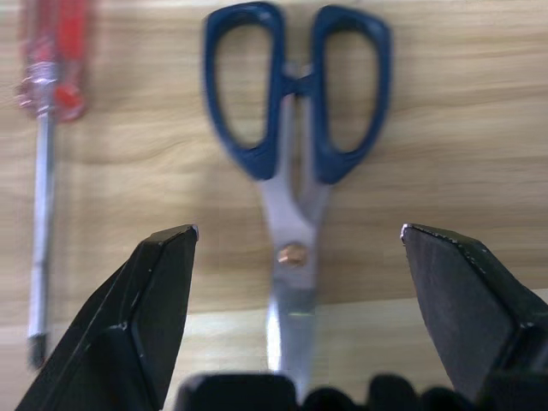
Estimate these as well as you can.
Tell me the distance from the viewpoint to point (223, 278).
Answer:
roughly 13.5 cm
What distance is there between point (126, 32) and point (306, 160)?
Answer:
roughly 10.0 cm
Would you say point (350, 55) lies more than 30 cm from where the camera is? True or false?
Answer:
false
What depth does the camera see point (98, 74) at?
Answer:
roughly 14.7 cm
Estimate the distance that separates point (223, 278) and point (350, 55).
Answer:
roughly 11.1 cm
